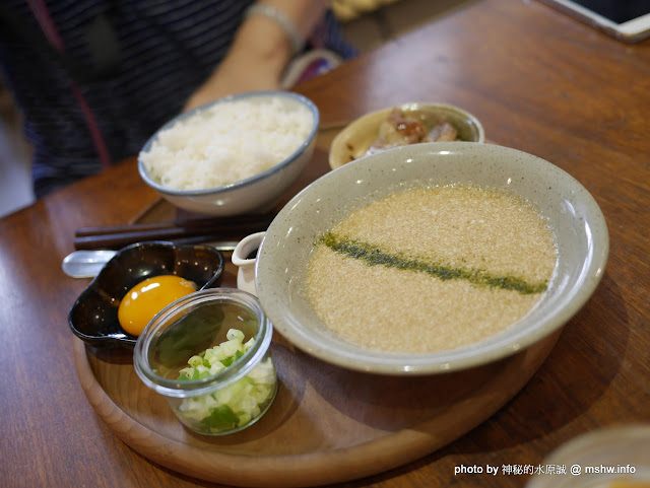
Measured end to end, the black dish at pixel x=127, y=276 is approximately 10 cm.
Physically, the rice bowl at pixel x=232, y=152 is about 12 cm in length.
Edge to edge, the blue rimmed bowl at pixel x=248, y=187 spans 11 cm.
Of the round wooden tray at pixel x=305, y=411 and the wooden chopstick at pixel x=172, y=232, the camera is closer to the round wooden tray.
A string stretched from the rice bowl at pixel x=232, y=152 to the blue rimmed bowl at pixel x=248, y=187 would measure 4 cm.
